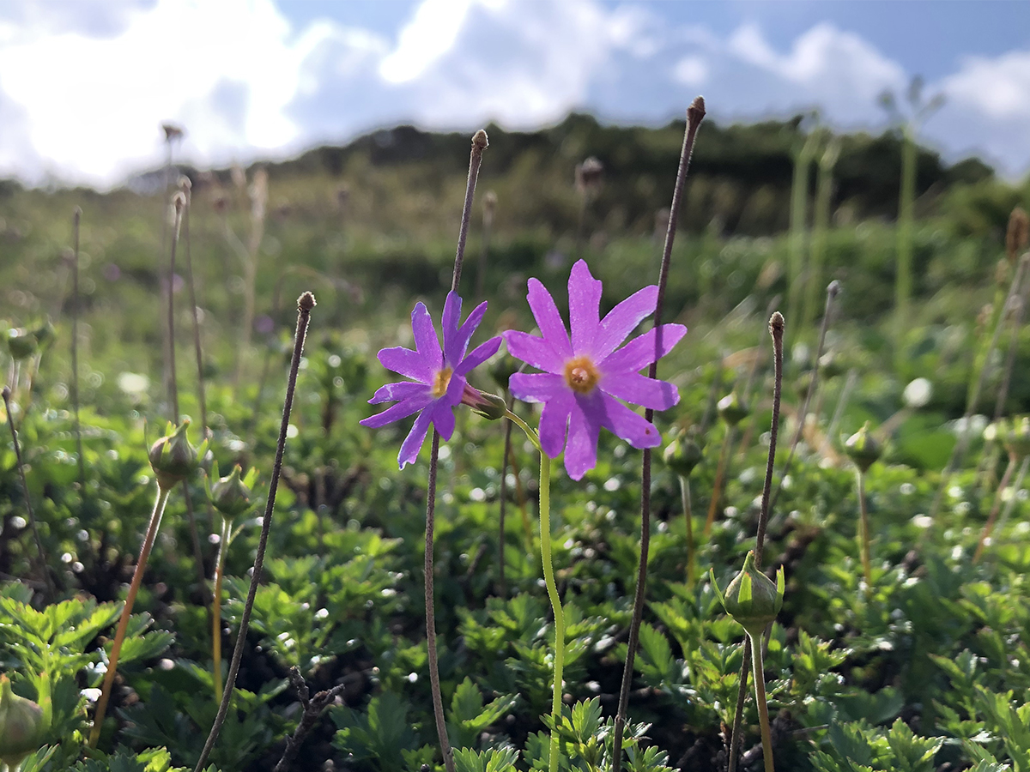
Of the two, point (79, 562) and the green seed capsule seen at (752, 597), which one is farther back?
Point (79, 562)

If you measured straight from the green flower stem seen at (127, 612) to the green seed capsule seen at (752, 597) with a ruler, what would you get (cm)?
7.3 cm

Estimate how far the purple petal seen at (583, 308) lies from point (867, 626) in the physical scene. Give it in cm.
8.0 cm

